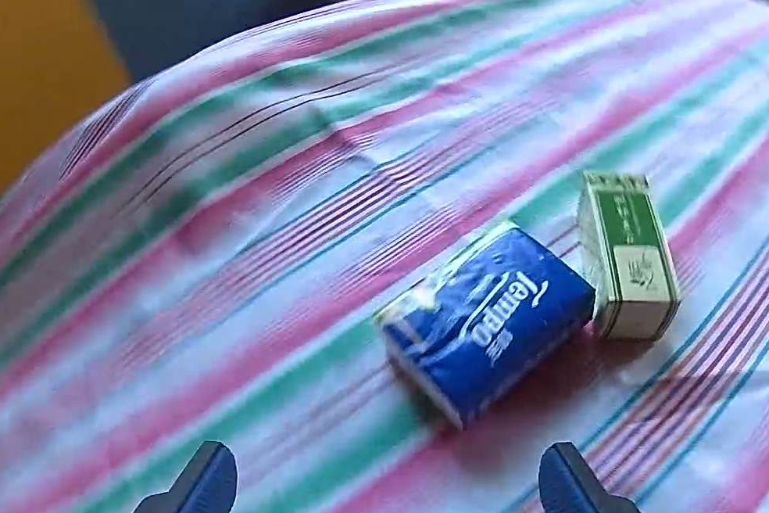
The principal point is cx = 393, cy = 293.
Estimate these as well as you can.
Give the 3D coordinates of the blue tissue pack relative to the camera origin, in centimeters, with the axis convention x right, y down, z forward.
(4.5, -0.4, 18.2)
